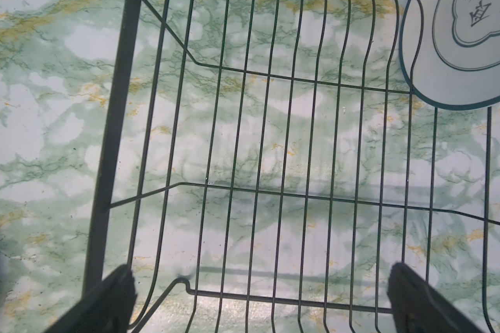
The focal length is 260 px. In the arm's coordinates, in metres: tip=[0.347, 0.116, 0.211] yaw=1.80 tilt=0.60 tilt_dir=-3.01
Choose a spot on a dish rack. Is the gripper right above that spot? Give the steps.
Dish rack: pixel (124, 63)
Going straight down, the gripper lands at: (242, 205)
Gap right in the picture ≈ -0.071 m
Gap up in the picture ≈ 0.092 m
Picture right, in the arm's axes = (cos(yaw), sin(yaw)) = (cos(1.80), sin(1.80)) = (-0.227, 0.974)
Picture up, in the arm's axes = (-sin(yaw), cos(yaw)) = (-0.974, -0.227)
Move = gap right × picture right + gap up × picture up = -0.071 × (-0.227, 0.974) + 0.092 × (-0.974, -0.227) = (-0.073, -0.090) m
New position = tip + move = (0.347, 0.116) + (-0.073, -0.090) = (0.274, 0.026) m
Distance to move = √((-0.073)² + (-0.090)²) = 0.116 m
Lined up (within 0.02 m)? 0.116 ≥ 0.02, so no
